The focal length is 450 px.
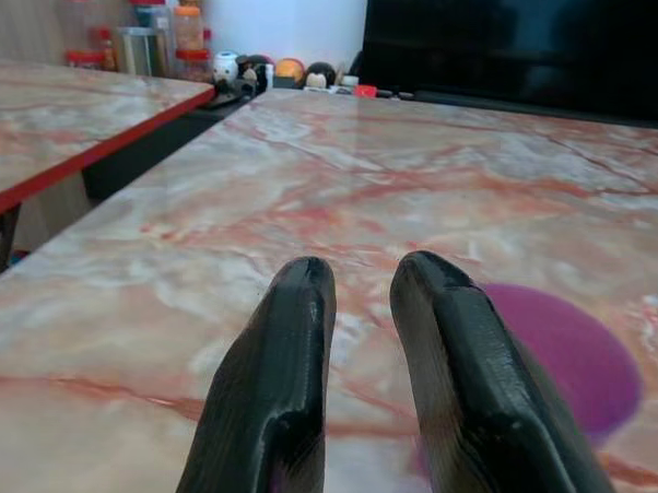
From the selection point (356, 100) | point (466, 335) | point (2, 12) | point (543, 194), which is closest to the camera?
point (466, 335)

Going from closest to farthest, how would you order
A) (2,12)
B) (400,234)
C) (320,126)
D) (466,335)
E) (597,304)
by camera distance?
(466,335), (597,304), (400,234), (320,126), (2,12)

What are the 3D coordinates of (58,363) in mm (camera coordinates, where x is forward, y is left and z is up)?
(253, 154, -67)

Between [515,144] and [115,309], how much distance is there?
57.5 centimetres

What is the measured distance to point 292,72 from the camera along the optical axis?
138.2 centimetres

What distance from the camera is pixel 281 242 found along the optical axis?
0.37m

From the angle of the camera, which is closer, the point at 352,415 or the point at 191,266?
the point at 352,415

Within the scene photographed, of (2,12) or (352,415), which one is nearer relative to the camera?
(352,415)

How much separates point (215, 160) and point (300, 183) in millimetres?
117

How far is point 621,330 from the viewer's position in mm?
300

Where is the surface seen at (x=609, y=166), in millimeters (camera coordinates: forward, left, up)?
(583, -374, 107)

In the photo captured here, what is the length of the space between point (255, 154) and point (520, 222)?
31.4cm

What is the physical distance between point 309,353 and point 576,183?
55.5 centimetres

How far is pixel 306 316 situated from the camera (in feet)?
0.24

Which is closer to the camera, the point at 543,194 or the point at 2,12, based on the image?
the point at 543,194

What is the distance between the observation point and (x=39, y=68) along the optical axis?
904 mm

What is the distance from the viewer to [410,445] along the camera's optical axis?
21.9 centimetres

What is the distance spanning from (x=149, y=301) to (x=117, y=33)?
1.22m

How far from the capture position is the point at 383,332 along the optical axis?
285 millimetres

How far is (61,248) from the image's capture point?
0.35m

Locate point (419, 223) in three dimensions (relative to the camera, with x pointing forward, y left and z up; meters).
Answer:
(0.414, -0.085, 0.022)

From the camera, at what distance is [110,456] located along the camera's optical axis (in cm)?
20.8

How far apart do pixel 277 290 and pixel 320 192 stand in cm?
38.3
